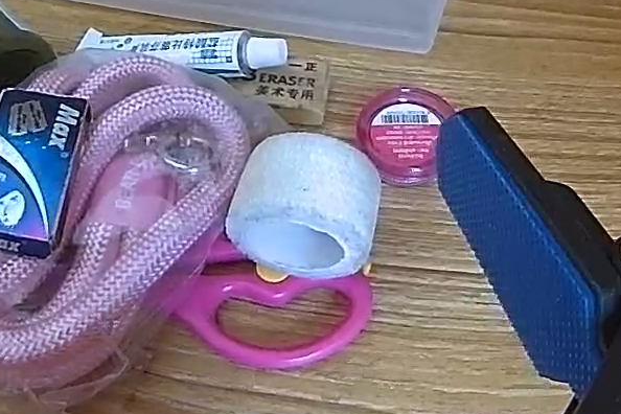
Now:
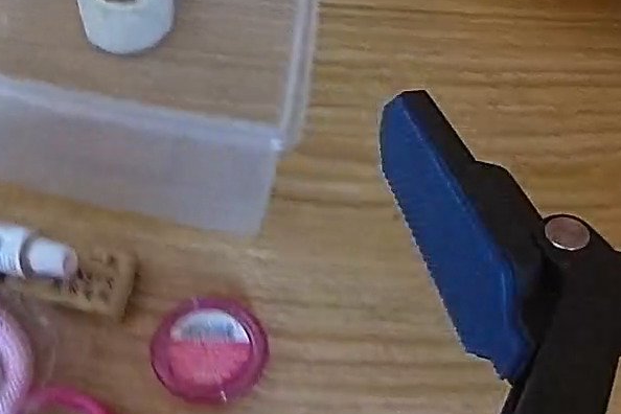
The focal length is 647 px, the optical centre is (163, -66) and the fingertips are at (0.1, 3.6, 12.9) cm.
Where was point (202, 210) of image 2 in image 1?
[384, 21]
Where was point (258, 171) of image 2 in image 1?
out of view
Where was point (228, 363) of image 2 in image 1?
[426, 145]
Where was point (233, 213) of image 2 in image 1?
[414, 15]
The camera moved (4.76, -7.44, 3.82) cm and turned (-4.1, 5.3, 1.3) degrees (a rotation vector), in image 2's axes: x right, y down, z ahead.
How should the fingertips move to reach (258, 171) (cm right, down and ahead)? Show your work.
In image 1: out of view, so can't triangulate
Depth by eye ≈ 16.8 cm
Right of the camera ≈ 2.6 cm
Down from the camera ≈ 6.5 cm
Offset = (right, down, depth) − fingertips = (2.6, 6.5, 16.8) − (0.1, 3.6, 12.9) = (2.5, 2.9, 3.9) cm
Would the fingertips close on that exact spot? no
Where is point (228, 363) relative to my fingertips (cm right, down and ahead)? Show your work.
In image 1: (426, 145)
Lens distortion: too large to triangulate
Depth by eye ≈ 15.8 cm
Right of the camera ≈ 1.9 cm
Down from the camera ≈ 12.5 cm
Offset = (right, down, depth) − fingertips = (1.9, 12.5, 15.8) − (0.1, 3.6, 12.9) = (1.8, 8.9, 2.9) cm
Would the fingertips close on that exact spot? no
